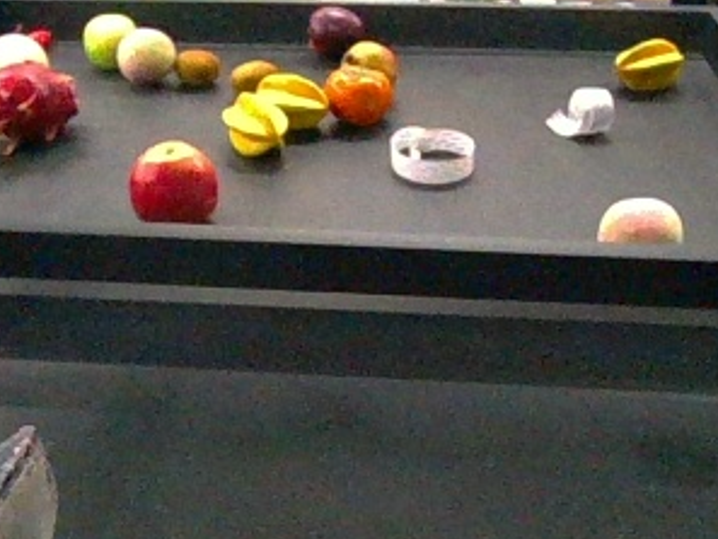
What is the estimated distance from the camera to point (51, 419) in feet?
2.636

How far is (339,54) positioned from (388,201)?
0.459 metres

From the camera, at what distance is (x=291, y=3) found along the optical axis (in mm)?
1537

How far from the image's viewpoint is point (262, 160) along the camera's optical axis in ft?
3.925

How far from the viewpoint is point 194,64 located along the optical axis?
1.381 metres

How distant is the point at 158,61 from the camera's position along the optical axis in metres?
1.380

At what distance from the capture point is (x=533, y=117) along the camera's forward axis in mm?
1307

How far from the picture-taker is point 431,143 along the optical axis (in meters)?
1.185

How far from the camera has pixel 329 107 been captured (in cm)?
129.1

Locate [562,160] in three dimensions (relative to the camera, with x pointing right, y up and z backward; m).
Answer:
(0.253, 0.137, -1.203)

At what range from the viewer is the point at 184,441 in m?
0.782

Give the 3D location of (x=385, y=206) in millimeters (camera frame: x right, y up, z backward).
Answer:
(30, 72, -1102)

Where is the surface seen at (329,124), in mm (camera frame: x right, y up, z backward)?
(-39, 194, -1281)
